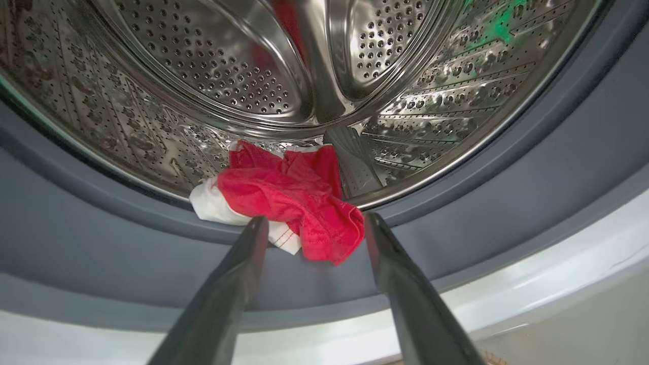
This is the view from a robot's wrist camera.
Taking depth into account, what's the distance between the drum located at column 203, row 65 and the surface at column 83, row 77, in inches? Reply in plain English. I'd say 4.9 in.
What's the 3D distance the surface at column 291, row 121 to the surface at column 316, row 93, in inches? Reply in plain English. 2.3 in or so.
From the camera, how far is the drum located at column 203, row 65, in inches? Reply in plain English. 12.1 in, roughly.
